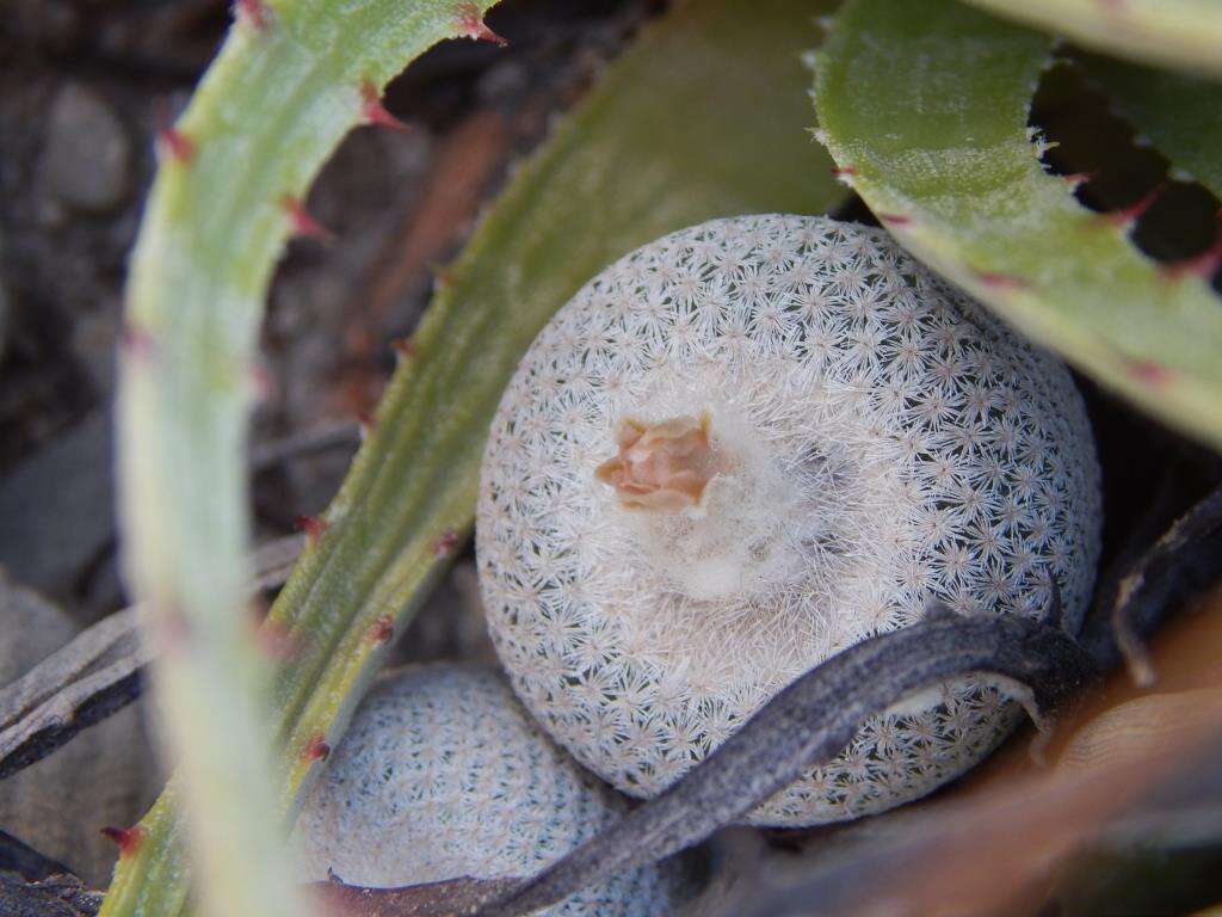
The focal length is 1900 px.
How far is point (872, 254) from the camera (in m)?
0.088
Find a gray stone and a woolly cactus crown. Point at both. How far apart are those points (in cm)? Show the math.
Gray stone: at (86, 152), depth ≈ 12.1 cm
Woolly cactus crown: at (771, 499), depth ≈ 8.6 cm
Gap in the image plane ≈ 4.6 cm
Depth gap = 12.1 - 8.6 = 3.5 cm
Straight-line distance = sqrt(gap in the image plane^2 + depth gap^2) = sqrt(4.6^2 + 3.5^2) = 5.8 cm
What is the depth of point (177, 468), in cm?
6.7
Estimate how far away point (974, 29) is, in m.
0.095
